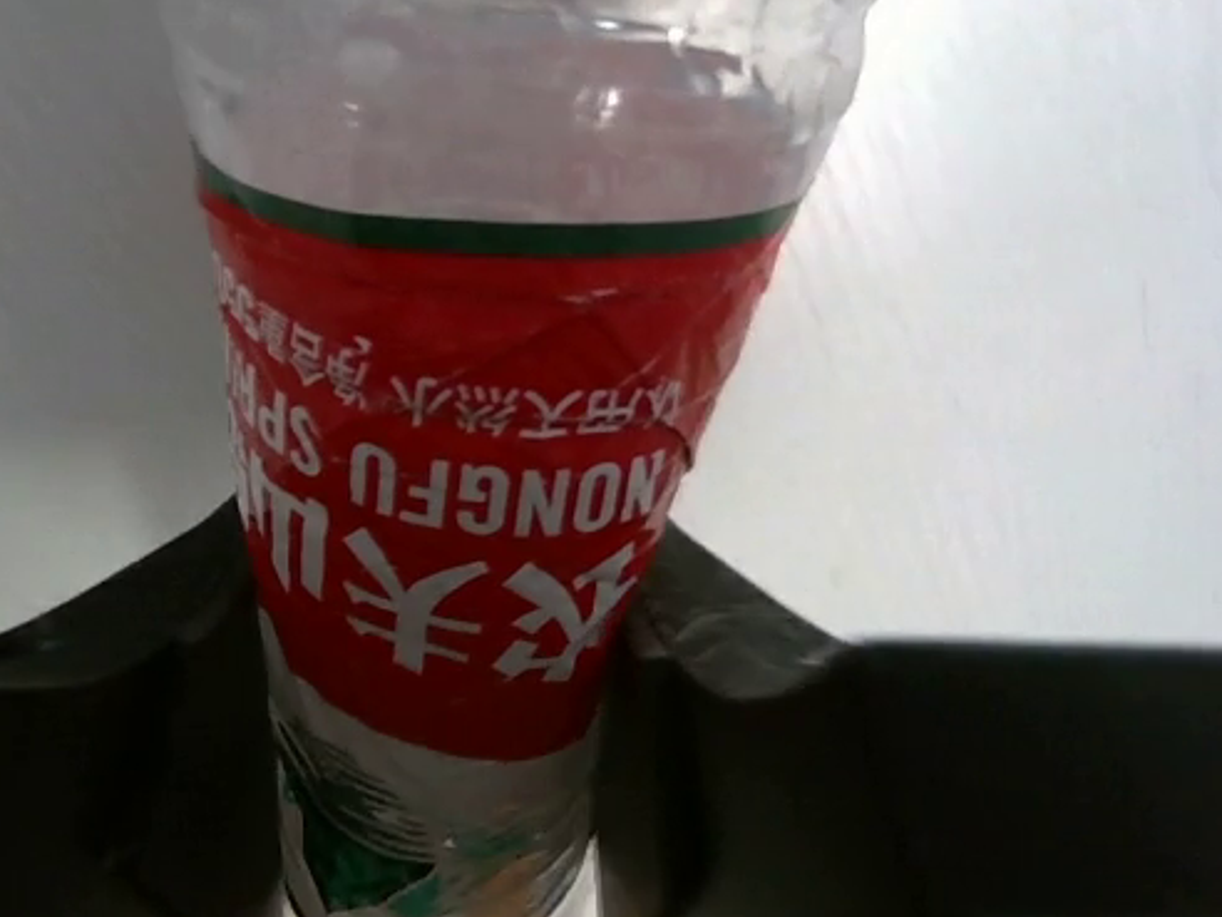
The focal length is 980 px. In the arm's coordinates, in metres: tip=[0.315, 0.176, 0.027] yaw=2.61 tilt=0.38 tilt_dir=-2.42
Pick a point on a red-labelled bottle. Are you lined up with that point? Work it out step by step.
Red-labelled bottle: at (458, 478)
Where the gripper would land: (452, 471)
Gap right in the picture ≈ -0.003 m
Gap up in the picture ≈ 0.041 m
Picture right, in the arm's axes = (cos(yaw), sin(yaw)) = (cos(2.61), sin(2.61)) = (-0.862, 0.507)
Picture up, in the arm's axes = (-sin(yaw), cos(yaw)) = (-0.507, -0.862)
Move = gap right · picture right + gap up · picture up = -0.003 · (-0.862, 0.507) + 0.041 · (-0.507, -0.862) = (-0.018, -0.037) m
New position = tip + move = (0.315, 0.176) + (-0.018, -0.037) = (0.297, 0.139) m
Length of the move = √((-0.018)² + (-0.037)²) = 0.041 m
Lined up (within 0.02 m)? 0.041 ≥ 0.02, so no
